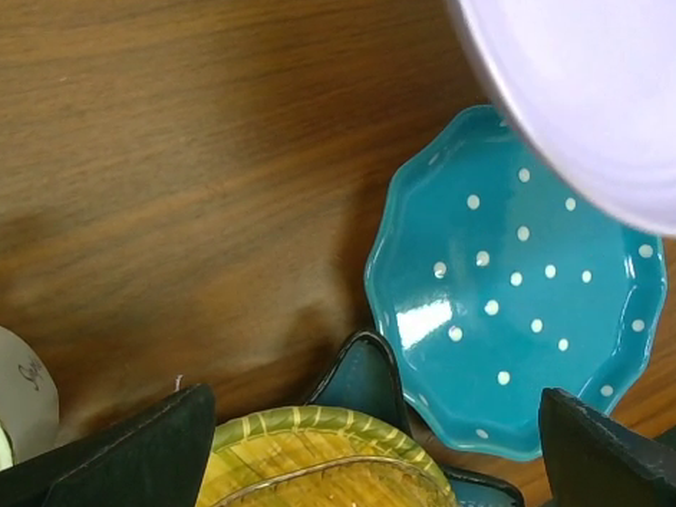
Prompt: Give the depth of the blue dotted plate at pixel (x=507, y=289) relative to the camera.
(1) 31.6 cm
(2) 64.9 cm
Response: (1) 31.6 cm

Prompt: L/R offset to the blue dotted plate from the tips?
(1) right 6.6 cm
(2) left 6.6 cm
Response: (1) right 6.6 cm

